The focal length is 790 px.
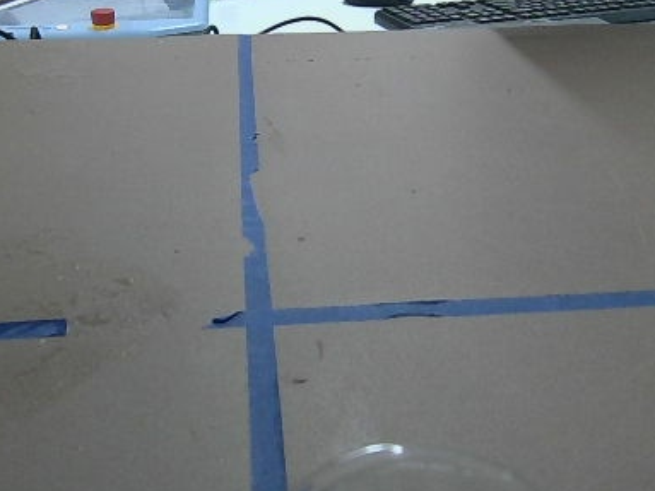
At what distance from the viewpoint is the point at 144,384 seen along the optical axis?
0.27 meters

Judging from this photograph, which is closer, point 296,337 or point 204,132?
point 296,337

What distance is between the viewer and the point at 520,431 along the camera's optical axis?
25.2 cm

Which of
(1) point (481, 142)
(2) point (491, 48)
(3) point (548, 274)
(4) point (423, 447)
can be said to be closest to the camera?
(4) point (423, 447)

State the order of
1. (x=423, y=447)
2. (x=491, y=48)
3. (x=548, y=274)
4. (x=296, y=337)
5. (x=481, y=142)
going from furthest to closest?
(x=491, y=48)
(x=481, y=142)
(x=548, y=274)
(x=296, y=337)
(x=423, y=447)

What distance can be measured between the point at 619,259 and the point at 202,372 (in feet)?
0.61

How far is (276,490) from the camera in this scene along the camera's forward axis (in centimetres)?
22.9

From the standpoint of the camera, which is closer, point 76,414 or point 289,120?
point 76,414

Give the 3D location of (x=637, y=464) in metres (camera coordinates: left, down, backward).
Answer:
(-0.091, 0.064, -0.242)

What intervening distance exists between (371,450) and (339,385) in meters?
0.03

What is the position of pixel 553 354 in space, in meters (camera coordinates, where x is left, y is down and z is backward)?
(-0.079, 0.038, -0.285)

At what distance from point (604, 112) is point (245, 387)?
33.2 cm

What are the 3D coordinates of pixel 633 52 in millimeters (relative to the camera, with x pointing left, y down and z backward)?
(-235, -149, -612)

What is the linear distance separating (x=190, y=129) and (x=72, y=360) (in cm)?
21.7

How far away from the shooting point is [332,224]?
0.36m

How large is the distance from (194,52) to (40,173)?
0.755ft

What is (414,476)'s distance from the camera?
0.771 ft

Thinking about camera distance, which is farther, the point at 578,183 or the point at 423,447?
the point at 578,183

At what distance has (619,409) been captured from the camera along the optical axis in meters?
0.26

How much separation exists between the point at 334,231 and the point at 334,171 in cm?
6.6

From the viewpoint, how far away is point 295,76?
55.1cm

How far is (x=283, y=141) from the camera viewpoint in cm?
44.9

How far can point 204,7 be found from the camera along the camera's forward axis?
101.2 centimetres
